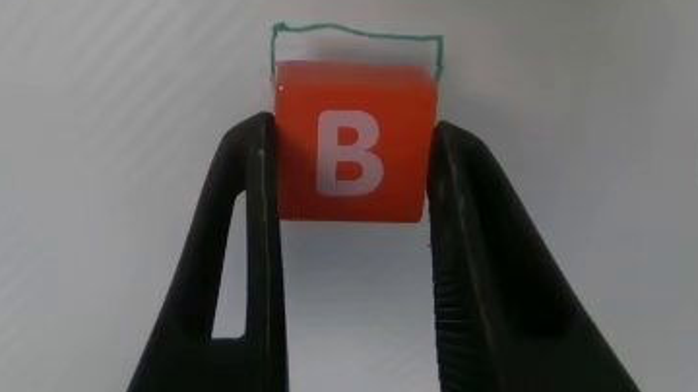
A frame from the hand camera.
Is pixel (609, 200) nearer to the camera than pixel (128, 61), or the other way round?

pixel (128, 61)

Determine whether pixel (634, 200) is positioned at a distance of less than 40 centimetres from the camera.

Yep

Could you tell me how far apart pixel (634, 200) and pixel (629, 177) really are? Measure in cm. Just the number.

0.8

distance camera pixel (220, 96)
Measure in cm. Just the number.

15.0

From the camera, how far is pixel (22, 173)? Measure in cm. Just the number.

15.6

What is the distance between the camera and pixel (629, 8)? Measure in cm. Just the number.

14.7

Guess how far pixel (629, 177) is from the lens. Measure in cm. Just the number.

16.9

